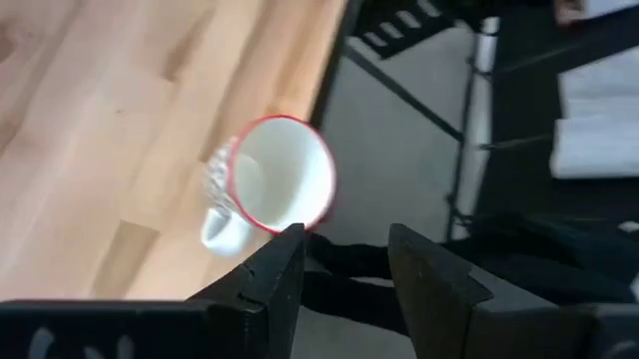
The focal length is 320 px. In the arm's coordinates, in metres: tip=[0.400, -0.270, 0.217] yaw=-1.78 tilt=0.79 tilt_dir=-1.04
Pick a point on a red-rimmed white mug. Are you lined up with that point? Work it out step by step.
Red-rimmed white mug: at (272, 179)
Where the gripper would land if lowered straight down: (184, 234)
Offset right in the picture ≈ 0.046 m
Offset up in the picture ≈ 0.043 m
Picture right, in the arm's axes = (cos(yaw), sin(yaw)) = (cos(-1.78), sin(-1.78)) = (-0.208, -0.978)
Picture up, in the arm's axes = (-sin(yaw), cos(yaw)) = (0.978, -0.208)
Move = offset right × picture right + offset up × picture up = 0.046 × (-0.208, -0.978) + 0.043 × (0.978, -0.208) = (0.032, -0.054) m
Goal = tip + move = (0.400, -0.270) + (0.032, -0.054) = (0.432, -0.324) m
Length of the move = √(0.032² + (-0.054)²) = 0.063 m
Lined up (within 0.02 m)? 0.063 ≥ 0.02, so no
